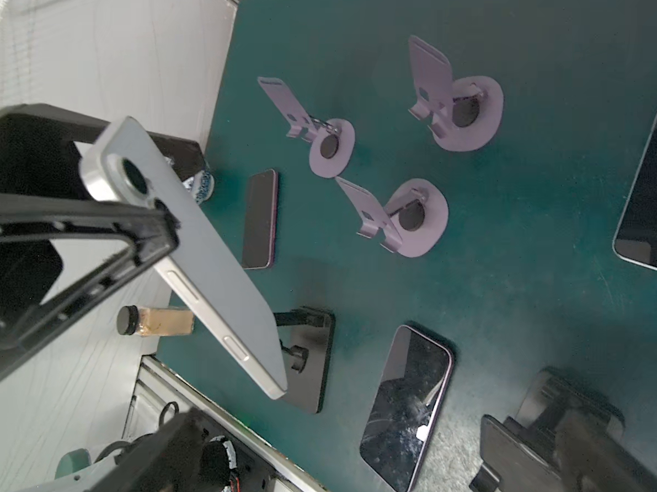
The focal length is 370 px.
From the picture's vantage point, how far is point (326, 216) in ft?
1.726

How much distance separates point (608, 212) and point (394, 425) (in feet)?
0.946

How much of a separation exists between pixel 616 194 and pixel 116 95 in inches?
30.30

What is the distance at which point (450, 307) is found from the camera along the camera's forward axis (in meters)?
0.383

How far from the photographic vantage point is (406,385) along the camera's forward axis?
15.74 inches

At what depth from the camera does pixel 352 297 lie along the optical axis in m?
0.473

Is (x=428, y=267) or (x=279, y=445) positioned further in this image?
(x=279, y=445)

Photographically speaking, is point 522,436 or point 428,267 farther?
point 428,267

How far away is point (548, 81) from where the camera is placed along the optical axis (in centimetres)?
34.6

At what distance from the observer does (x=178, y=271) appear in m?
0.171

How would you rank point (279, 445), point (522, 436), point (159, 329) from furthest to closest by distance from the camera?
point (159, 329) > point (279, 445) > point (522, 436)

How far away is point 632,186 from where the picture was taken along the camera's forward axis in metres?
0.287

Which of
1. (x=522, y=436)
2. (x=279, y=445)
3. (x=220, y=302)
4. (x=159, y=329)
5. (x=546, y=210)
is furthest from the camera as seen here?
(x=159, y=329)

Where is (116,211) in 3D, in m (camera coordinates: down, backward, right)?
(-0.012, -0.147, -0.076)

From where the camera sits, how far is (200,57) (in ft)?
2.546

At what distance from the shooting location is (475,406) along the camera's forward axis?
0.353 m

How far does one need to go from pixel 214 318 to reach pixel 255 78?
62.6 cm

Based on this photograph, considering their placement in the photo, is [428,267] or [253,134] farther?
[253,134]

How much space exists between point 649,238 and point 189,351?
26.83 inches

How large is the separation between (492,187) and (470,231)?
4.9cm

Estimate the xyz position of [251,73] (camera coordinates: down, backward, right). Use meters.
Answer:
(-0.314, -0.725, -0.143)

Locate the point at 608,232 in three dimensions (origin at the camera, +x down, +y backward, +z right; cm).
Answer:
(-1.1, -29.5, 24.4)

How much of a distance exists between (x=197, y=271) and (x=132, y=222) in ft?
0.130
